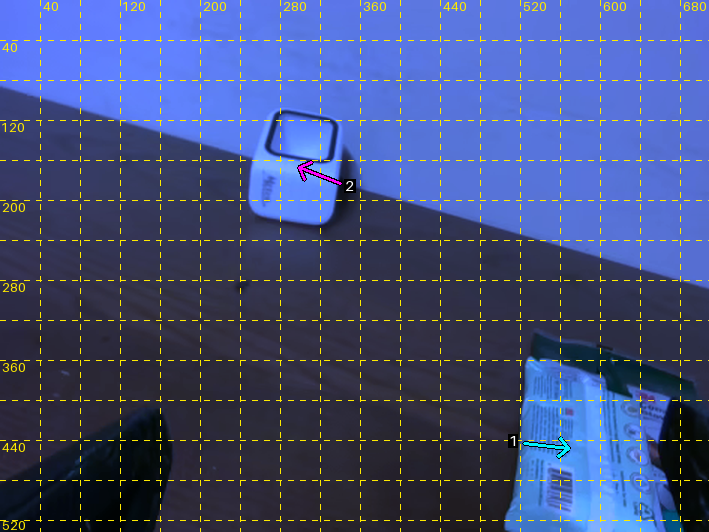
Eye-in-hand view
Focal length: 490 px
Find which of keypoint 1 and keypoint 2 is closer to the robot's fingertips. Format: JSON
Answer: {"estimate": "keypoint 1"}
